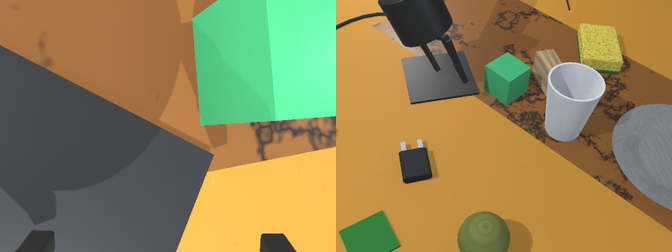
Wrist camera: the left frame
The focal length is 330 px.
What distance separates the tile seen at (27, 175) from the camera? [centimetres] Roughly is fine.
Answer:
11 cm
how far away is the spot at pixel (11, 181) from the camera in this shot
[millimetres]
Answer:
113 mm
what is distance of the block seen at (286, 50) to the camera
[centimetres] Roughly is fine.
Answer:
11 cm
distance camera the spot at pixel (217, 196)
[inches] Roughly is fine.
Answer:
6 in
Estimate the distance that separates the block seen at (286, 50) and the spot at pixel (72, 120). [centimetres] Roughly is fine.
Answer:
8 cm
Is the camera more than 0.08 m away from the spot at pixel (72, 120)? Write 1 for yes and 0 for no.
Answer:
1
